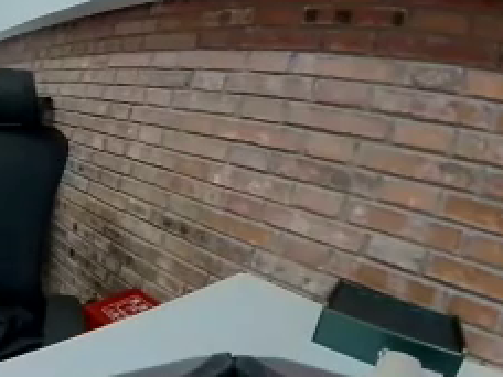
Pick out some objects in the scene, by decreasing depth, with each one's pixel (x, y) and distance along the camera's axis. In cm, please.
red box: [129, 303], 94.5 cm
dark green box: [356, 320], 51.1 cm

